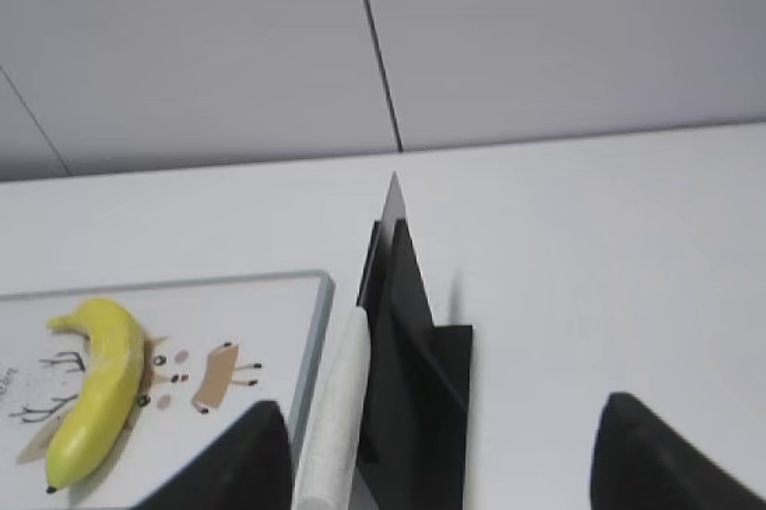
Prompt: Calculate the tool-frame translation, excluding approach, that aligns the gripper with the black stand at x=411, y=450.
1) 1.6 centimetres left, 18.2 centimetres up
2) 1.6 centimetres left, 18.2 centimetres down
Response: 2

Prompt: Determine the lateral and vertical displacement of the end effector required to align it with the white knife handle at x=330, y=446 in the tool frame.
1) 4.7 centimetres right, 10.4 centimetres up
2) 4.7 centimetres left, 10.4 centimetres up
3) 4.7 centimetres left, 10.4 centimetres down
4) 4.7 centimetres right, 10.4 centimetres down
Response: 3

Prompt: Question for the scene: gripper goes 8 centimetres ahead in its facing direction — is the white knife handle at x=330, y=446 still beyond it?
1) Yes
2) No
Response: 1

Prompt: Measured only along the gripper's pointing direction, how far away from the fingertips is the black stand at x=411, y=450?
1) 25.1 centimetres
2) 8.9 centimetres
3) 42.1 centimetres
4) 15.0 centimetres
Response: 1

